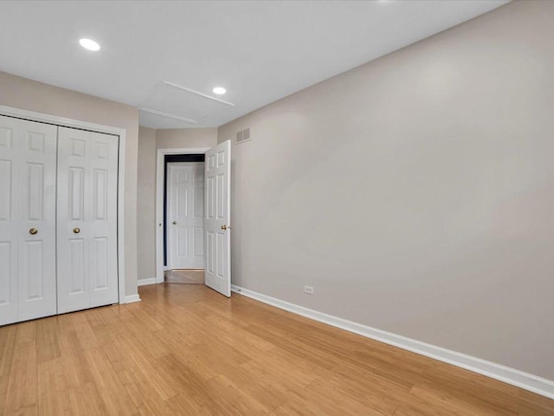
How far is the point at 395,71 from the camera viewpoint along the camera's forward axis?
2.23 meters

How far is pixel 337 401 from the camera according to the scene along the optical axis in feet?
5.06

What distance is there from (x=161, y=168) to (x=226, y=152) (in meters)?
1.47

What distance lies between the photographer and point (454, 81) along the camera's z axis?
1.92m

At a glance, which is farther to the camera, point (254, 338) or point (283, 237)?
point (283, 237)

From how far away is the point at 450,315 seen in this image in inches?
75.2

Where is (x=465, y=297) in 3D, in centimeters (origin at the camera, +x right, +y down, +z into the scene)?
(143, 68, 185)

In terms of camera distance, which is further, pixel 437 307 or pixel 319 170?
pixel 319 170

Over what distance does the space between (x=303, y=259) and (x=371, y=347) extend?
3.66 feet

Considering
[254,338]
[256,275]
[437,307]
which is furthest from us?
[256,275]

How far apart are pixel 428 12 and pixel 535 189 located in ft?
4.75

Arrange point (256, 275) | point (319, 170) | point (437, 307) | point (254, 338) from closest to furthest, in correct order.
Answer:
point (437, 307) → point (254, 338) → point (319, 170) → point (256, 275)

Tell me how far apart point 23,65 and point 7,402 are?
9.45ft

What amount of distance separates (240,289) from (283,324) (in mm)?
1275

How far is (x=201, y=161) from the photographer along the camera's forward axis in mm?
5066

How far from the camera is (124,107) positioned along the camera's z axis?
11.2 feet

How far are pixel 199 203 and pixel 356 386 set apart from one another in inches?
172

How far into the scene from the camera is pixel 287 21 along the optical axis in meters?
1.91

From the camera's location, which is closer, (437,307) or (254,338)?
(437,307)

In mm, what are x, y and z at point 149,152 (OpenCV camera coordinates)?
(-2165, -944, 4324)

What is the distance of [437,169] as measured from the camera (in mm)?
1991

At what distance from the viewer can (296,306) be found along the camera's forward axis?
2.99 m

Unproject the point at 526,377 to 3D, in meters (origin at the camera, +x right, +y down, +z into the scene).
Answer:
(1.66, 1.12, 1.60)
